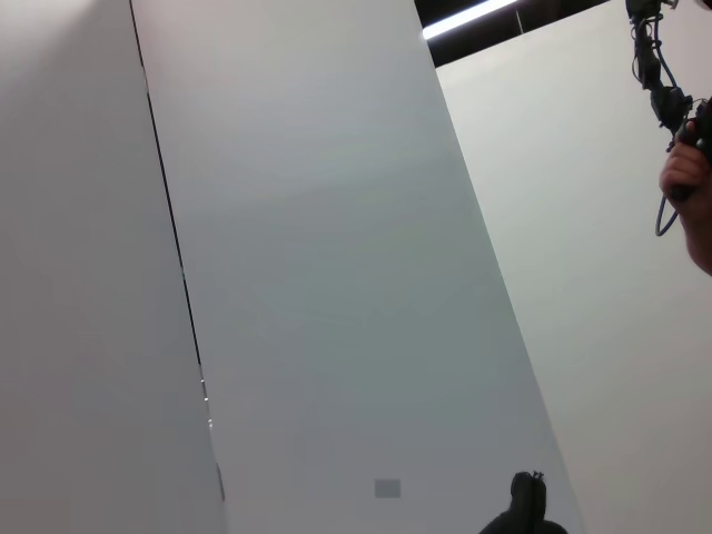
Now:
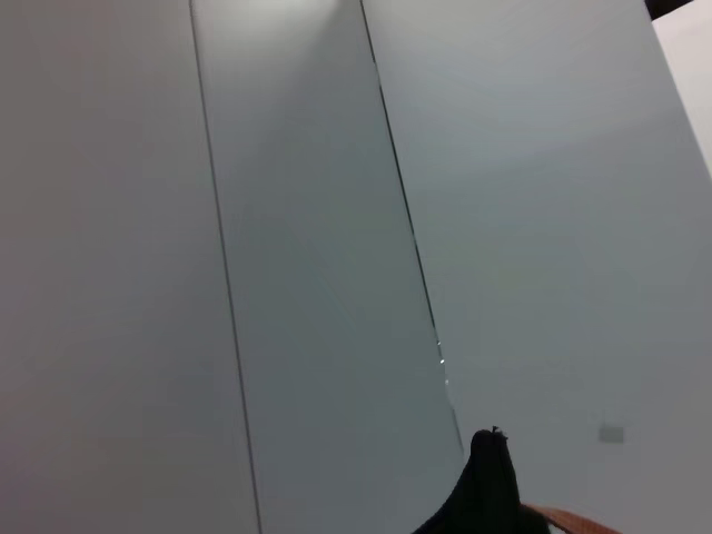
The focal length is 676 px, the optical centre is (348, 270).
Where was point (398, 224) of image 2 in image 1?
[164, 250]
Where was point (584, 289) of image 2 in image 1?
[364, 330]
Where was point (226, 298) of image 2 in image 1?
out of view
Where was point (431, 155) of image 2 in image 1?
[205, 176]
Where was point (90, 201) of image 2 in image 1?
out of view
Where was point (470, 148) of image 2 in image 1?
[249, 172]
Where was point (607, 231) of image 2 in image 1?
[388, 270]
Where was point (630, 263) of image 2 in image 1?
[409, 304]
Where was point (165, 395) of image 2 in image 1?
out of view
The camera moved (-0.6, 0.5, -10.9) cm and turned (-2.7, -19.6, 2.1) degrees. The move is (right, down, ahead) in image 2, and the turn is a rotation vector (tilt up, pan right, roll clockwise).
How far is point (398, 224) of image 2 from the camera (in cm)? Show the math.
Same point in image 1: (164, 250)
Lens distortion: small
With the camera's turn undone = (164, 250) rotated by (2.7, 19.6, -2.1) degrees = (398, 221)
Shift in y = 221 − 224 = -3 px, too small to triangulate
Depth by eye ≈ 106.2 cm
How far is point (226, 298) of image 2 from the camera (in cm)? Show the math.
Same point in image 1: out of view, so can't triangulate
Depth by eye ≈ 67.2 cm
